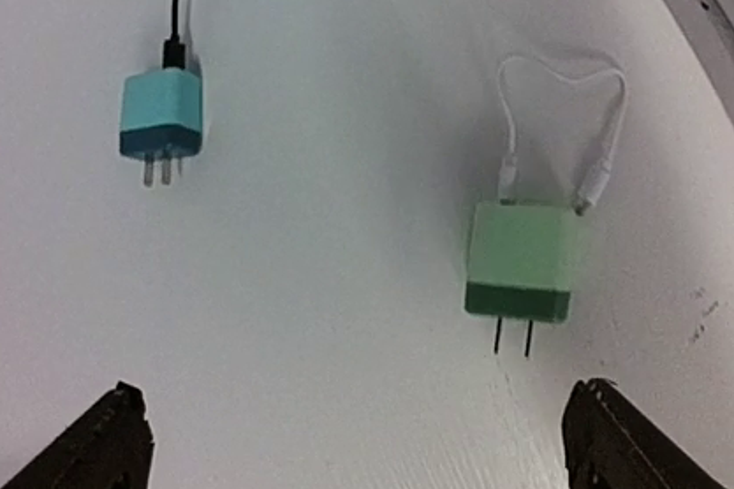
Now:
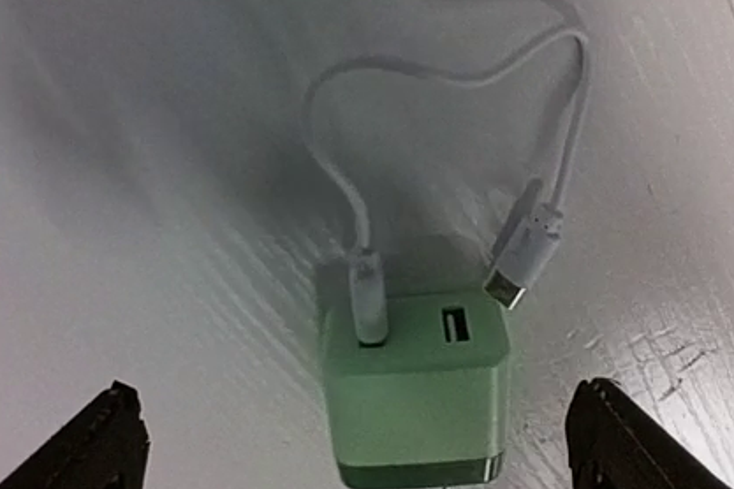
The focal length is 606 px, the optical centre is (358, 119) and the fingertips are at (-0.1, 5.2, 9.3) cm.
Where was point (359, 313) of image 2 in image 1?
[502, 182]
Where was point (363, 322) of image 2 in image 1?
[503, 187]
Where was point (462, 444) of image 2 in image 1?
[542, 274]
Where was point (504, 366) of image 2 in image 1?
[573, 226]
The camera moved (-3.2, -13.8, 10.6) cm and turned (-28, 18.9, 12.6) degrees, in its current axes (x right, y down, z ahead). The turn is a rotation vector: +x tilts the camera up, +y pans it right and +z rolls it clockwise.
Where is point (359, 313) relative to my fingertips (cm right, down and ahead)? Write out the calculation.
In image 1: (502, 182)
Lens distortion: small
Without the rotation = (502, 182) rotated by (28, -18.9, -12.6) degrees = (276, -138)
Shift in y = -138 - 313 = -451 px
Pixels from centre = -138 - 119 = -257 px
Depth = (focal length * move down - pixels from centre * move ahead) / shift = (606 * (-13.8) - (-257) * 10.6) / (-451) = (-8362.8 - (-2724.2)) / (-451) = -5638.6 / (-451) = 12.5 cm
Right of the camera ≈ 0.0 cm
Down from the camera ≈ 4.2 cm
From the fingertips = (right, down, depth) - fingertips = (0.0, 4.2, 12.5) - (-0.1, 5.2, 9.3) = (0.1, -1.0, 3.2) cm
Between the fingers? no
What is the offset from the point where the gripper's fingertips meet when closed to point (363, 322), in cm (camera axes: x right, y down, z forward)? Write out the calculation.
In image 1: (503, 187)
Lens distortion: small
Without the rotation = (503, 187) rotated by (28, -18.9, -12.6) degrees = (278, -132)
Shift in y = -132 - 322 = -454 px
Pixels from centre = -132 - 119 = -251 px
Depth = (focal length * move down - pixels from centre * move ahead) / shift = (606 * (-13.8) - (-251) * 10.6) / (-454) = (-8362.8 - (-2660.6)) / (-454) = -5702.2 / (-454) = 12.6 cm
Right of the camera ≈ 0.1 cm
Down from the camera ≈ 4.4 cm
From the fingertips = (right, down, depth) - fingertips = (0.1, 4.4, 12.6) - (-0.1, 5.2, 9.3) = (0.2, -0.8, 3.3) cm
Between the fingers? no
